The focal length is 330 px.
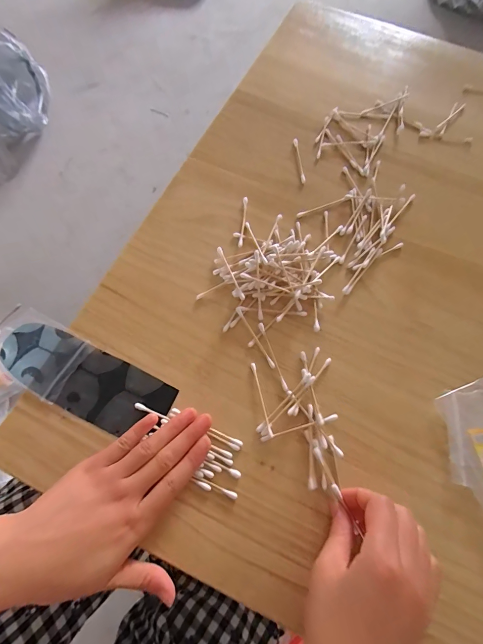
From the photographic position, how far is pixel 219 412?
305mm

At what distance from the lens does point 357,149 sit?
413 millimetres

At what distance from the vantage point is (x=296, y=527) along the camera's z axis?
0.28 meters

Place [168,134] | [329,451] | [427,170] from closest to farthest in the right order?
[329,451], [427,170], [168,134]

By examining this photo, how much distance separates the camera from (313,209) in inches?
14.96

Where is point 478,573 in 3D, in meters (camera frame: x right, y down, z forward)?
(0.189, 0.201, 0.267)

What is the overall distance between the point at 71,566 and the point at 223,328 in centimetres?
21.2

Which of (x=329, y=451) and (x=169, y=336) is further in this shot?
(x=169, y=336)

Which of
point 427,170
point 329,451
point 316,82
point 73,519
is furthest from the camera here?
point 316,82

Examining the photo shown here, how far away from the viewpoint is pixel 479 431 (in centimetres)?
30.3

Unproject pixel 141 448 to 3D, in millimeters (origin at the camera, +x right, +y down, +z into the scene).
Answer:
(-82, 103, 273)

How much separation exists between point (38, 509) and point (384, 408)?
0.29m

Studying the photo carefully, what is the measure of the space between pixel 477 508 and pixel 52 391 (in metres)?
0.38

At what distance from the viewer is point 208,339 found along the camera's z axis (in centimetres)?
32.5

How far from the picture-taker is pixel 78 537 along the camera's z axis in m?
0.23

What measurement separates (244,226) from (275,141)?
133 mm

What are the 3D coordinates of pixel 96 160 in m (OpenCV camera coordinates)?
(-0.442, -0.494, 1.020)

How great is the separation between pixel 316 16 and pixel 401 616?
2.301 ft

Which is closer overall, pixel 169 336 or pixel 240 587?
pixel 240 587

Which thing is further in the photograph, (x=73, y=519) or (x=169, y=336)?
(x=169, y=336)

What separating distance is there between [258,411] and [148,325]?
136mm

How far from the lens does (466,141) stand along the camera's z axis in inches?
17.15

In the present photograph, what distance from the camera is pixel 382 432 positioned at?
0.30 m
